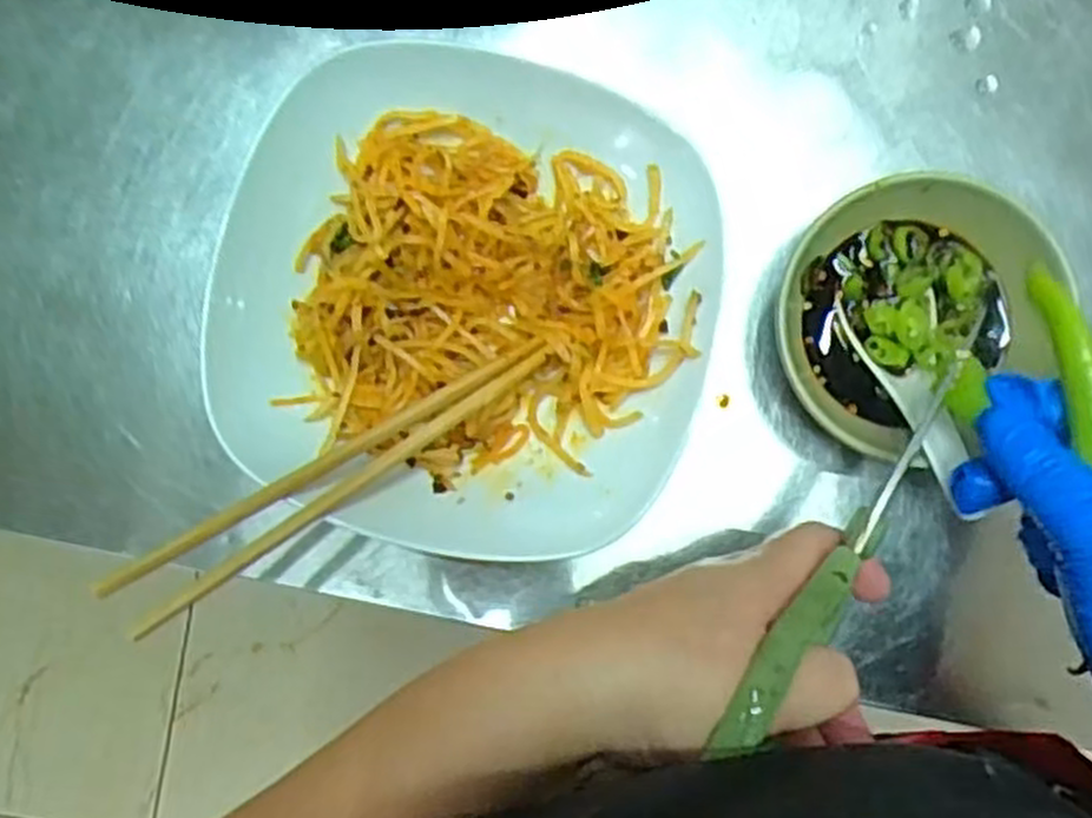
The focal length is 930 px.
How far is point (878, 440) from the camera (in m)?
0.372
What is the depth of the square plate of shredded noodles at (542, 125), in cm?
39.3
